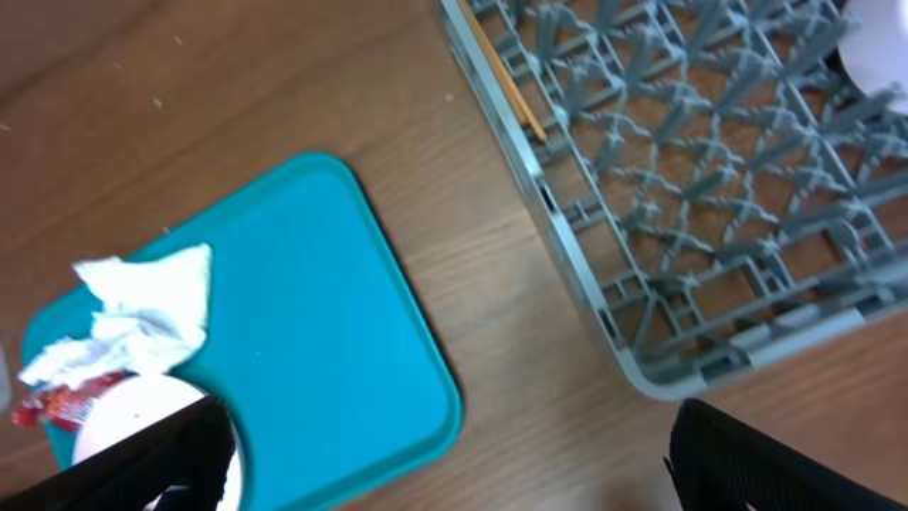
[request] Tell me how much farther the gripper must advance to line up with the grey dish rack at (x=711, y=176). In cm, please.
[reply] 25.0 centimetres.
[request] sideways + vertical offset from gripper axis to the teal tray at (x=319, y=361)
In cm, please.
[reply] Left: 12.5 centimetres, down: 20.2 centimetres.
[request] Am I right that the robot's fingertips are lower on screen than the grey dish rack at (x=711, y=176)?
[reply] Yes.
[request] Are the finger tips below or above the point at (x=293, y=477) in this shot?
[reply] Above.
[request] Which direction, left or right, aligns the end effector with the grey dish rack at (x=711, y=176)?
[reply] Right.
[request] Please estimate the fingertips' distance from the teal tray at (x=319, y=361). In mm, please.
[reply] 368 millimetres.
